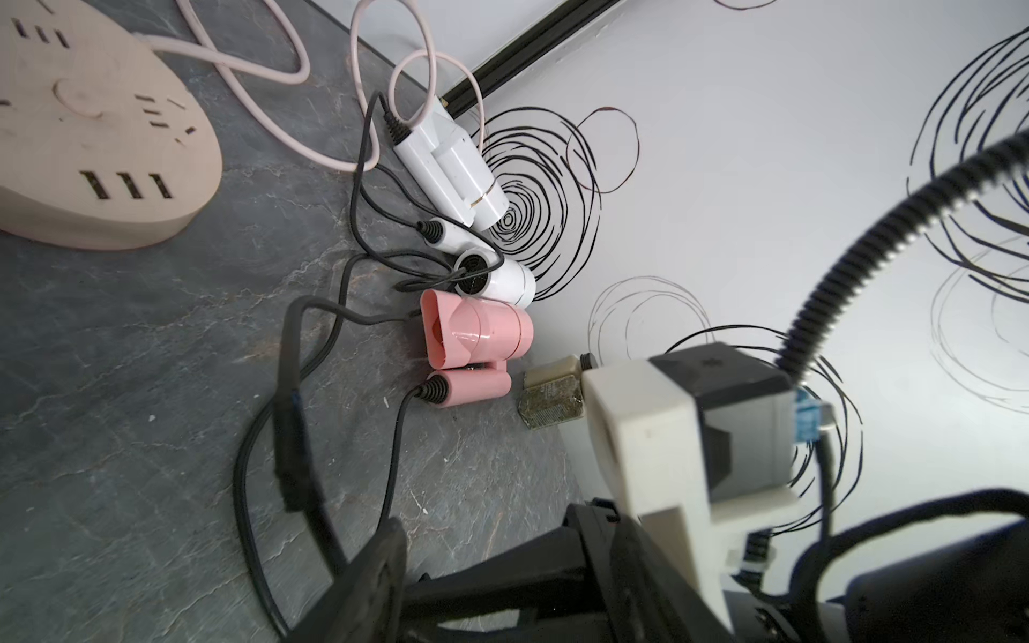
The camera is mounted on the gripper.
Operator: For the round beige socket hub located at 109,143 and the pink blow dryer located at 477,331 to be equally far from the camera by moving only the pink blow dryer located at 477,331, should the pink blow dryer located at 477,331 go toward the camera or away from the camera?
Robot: Toward the camera
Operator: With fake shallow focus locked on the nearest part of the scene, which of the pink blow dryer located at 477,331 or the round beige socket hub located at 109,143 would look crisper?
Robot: The round beige socket hub
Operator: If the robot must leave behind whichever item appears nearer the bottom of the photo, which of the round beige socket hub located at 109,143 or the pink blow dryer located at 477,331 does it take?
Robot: The round beige socket hub
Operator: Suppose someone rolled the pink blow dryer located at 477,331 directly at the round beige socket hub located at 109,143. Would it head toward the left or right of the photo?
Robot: Left
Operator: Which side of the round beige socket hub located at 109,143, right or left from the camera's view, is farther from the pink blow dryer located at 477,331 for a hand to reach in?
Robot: Left
